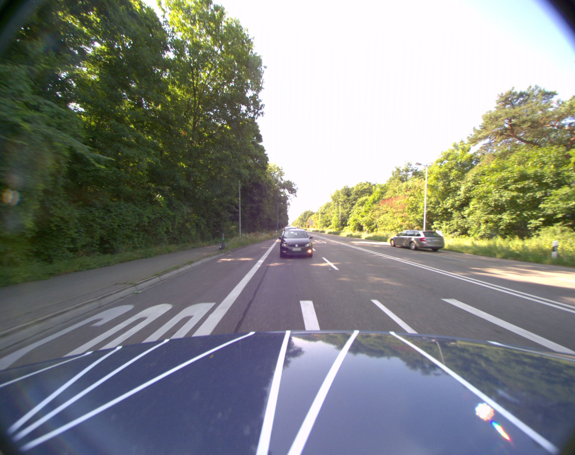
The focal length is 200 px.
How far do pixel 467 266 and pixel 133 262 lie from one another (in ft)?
48.8

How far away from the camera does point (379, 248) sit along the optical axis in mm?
15869

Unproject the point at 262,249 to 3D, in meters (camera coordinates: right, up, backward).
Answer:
(-2.05, -1.49, -15.63)

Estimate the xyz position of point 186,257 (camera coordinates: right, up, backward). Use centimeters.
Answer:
(-548, -150, -1086)

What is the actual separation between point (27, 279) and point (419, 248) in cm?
1788

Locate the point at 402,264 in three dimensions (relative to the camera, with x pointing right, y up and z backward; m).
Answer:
(4.83, -1.48, -8.60)

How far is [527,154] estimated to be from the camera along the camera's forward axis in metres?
16.9

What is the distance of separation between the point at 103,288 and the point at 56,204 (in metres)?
4.63

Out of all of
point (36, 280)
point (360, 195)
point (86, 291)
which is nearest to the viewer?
point (86, 291)

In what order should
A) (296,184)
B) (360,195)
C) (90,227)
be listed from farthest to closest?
(360,195) → (296,184) → (90,227)

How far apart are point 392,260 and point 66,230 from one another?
44.8ft

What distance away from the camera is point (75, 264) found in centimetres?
714

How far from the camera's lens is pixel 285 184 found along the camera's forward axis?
50.3 metres

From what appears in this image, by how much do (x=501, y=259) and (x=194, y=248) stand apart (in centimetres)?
1928

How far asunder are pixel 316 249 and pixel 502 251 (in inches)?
407

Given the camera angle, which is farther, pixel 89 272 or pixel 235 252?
pixel 235 252

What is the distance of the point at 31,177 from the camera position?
5.34 m

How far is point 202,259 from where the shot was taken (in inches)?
380

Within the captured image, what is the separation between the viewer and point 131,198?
39.6 feet

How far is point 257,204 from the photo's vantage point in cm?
3210

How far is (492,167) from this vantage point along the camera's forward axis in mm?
17132

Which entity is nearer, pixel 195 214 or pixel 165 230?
pixel 165 230

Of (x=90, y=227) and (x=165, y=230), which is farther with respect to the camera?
(x=165, y=230)
